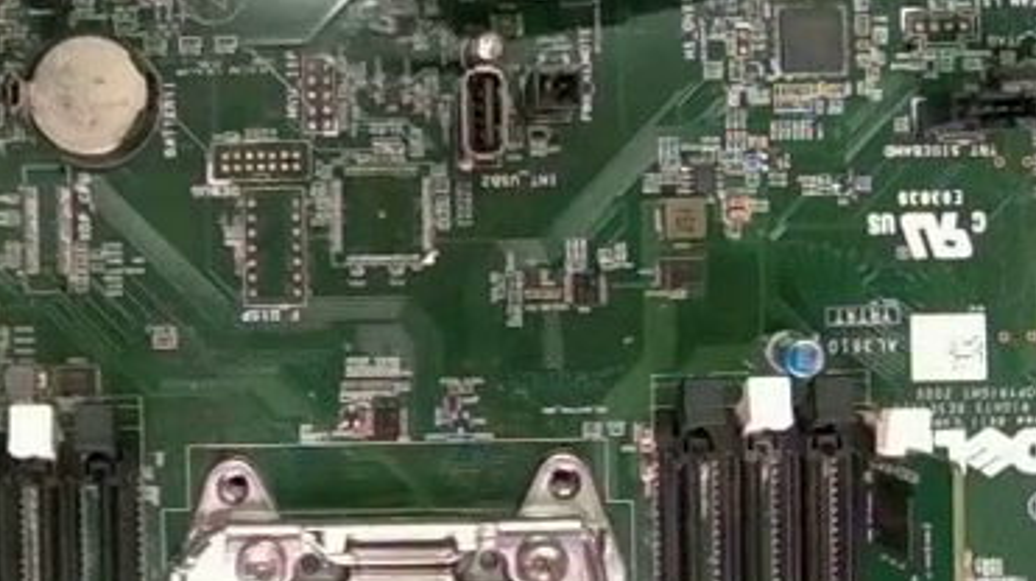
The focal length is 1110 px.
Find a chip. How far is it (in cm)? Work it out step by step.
Pixel: (811, 32)
Edge pixels: (812, 4), (812, 74)
Apparent size = 74 - 4 = 70 px
Actual size ≈ 1.2 cm
Distance from the camera = focal length * actual size / apparent size = 1110 * 1.2 / 70 = 19.0 cm
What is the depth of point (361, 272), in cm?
18.9
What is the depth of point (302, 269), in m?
0.189
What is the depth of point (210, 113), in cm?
18.9
